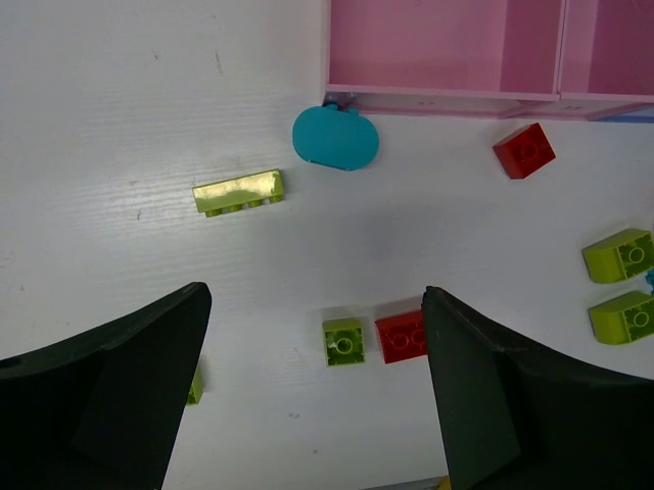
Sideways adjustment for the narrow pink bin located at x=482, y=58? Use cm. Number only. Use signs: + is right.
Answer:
12.7
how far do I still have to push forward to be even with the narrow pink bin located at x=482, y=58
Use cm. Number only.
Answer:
23.6
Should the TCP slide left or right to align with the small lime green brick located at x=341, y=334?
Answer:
right
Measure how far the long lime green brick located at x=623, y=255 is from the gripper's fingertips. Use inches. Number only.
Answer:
12.3
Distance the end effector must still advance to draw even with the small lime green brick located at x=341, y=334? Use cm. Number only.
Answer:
7.0
